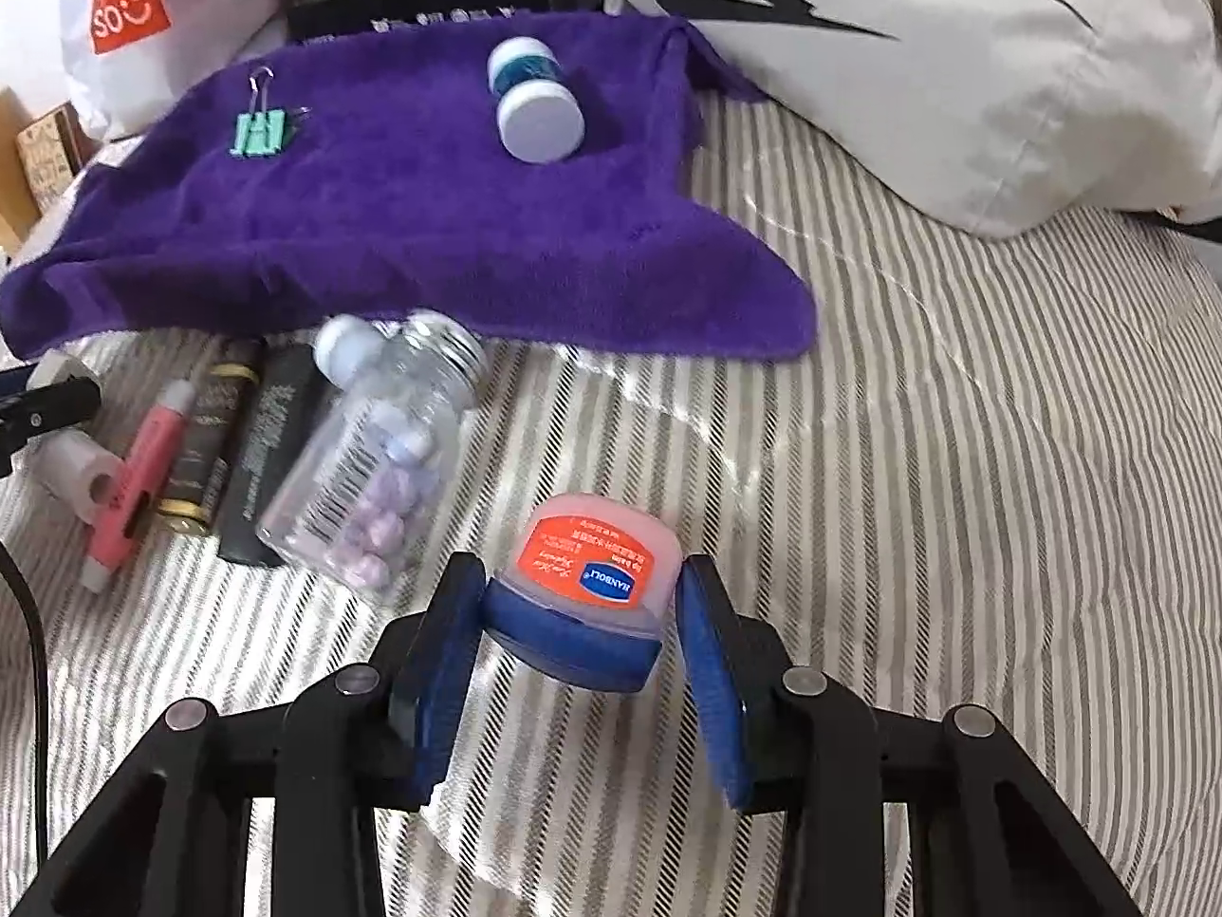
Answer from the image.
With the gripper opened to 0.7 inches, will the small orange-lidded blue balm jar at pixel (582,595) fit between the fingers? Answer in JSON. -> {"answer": false}
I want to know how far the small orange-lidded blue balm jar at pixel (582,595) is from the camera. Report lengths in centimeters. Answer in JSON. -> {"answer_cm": 10.2}
